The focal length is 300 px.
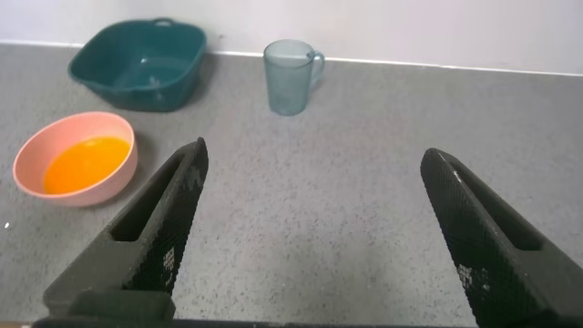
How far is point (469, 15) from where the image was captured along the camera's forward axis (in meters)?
0.58

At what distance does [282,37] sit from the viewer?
2.093ft

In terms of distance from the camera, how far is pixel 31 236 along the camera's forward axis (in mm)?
396

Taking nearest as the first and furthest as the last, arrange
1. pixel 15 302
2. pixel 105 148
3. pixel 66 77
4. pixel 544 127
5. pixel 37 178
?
pixel 15 302
pixel 37 178
pixel 105 148
pixel 544 127
pixel 66 77

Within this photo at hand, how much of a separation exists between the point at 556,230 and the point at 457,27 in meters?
0.42

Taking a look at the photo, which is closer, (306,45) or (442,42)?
(306,45)

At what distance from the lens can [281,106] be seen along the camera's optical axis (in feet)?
1.75

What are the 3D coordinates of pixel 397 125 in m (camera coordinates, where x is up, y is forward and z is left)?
(0.078, 0.545, -0.200)

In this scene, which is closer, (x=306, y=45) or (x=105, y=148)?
(x=105, y=148)

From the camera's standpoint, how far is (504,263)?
0.07 meters

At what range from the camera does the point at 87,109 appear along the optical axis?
549 mm

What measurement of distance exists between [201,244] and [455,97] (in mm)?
557

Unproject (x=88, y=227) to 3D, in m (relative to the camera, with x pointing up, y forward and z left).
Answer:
(-0.083, 0.406, 0.278)

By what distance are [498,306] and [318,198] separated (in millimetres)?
370

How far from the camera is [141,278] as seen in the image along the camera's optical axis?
0.07 m

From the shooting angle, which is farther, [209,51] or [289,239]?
[209,51]

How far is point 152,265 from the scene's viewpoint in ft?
0.25

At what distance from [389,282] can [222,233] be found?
0.23 meters

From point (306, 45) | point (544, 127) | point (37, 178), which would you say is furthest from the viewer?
point (544, 127)

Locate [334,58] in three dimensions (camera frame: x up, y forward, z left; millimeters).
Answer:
(246, 669, -103)

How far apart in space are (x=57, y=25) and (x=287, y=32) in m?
0.51

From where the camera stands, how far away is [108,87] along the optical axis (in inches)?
18.56

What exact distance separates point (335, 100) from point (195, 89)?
281 mm
